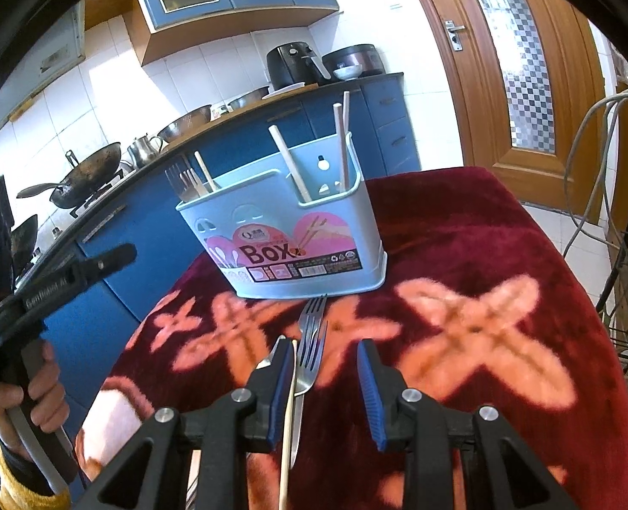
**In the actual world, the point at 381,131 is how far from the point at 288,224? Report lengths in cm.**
118.9

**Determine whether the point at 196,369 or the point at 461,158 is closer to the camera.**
point at 196,369

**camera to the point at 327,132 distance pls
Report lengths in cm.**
96.4

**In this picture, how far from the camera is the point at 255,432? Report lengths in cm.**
6.2

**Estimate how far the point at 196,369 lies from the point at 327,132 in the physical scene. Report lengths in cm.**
96.5

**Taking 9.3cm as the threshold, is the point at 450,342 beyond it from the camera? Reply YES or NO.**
YES

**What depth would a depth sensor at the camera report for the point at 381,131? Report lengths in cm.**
118.6

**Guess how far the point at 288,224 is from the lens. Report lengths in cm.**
22.4

